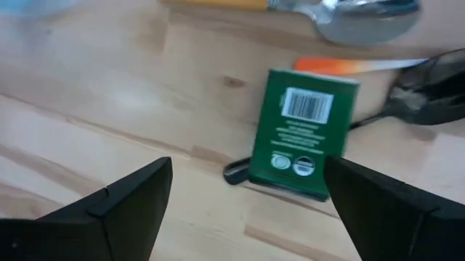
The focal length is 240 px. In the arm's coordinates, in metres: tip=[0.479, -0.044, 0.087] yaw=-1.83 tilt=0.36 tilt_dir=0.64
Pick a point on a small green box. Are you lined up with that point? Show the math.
Small green box: pixel (301, 134)
Spot straight below the gripper: (270, 145)
Gap right in the image ≈ 0.020 m
Gap up in the image ≈ 0.009 m
Image right, in the arm's axes = (cos(yaw), sin(yaw)) = (cos(-1.83), sin(-1.83)) = (-0.256, -0.967)
Image up, in the arm's axes = (-sin(yaw), cos(yaw)) = (0.967, -0.256)
Move = gap right * image right + gap up * image up = 0.020 * (-0.256, -0.967) + 0.009 * (0.967, -0.256) = (0.004, -0.022) m
New position = tip + move = (0.479, -0.044) + (0.004, -0.022) = (0.483, -0.066) m
Distance to move = sqrt(0.004^2 + (-0.022)^2) = 0.022 m
Lined up (within 0.02 m)? 0.022 >= 0.02, so no
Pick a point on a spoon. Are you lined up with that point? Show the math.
Spoon: pixel (367, 17)
Spot straight below the gripper: (270, 145)
Gap right in the image ≈ 0.058 m
Gap up in the image ≈ 0.085 m
Image right, in the arm's axes = (cos(yaw), sin(yaw)) = (cos(-1.83), sin(-1.83)) = (-0.256, -0.967)
Image up, in the arm's axes = (-sin(yaw), cos(yaw)) = (0.967, -0.256)
Move = gap right * image right + gap up * image up = 0.058 * (-0.256, -0.967) + 0.085 * (0.967, -0.256) = (0.067, -0.078) m
New position = tip + move = (0.479, -0.044) + (0.067, -0.078) = (0.546, -0.122) m
Distance to move = sqrt(0.067^2 + (-0.078)^2) = 0.103 m
Lined up (within 0.02 m)? 0.103 >= 0.02, so no
